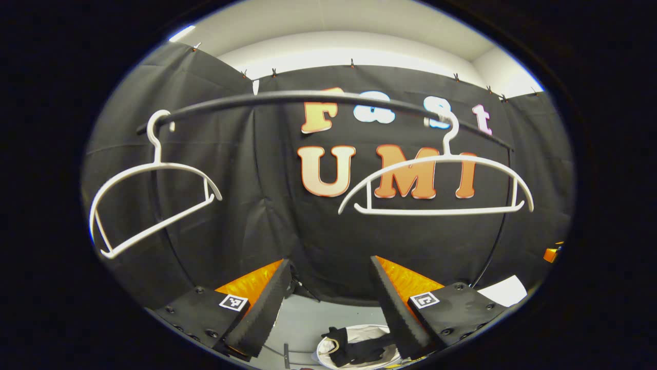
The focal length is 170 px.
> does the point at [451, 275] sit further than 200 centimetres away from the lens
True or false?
False.
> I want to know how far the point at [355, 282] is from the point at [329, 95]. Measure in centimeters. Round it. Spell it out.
One hundred twenty-five centimetres.
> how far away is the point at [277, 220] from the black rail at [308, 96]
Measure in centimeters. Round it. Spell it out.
Ninety-seven centimetres.
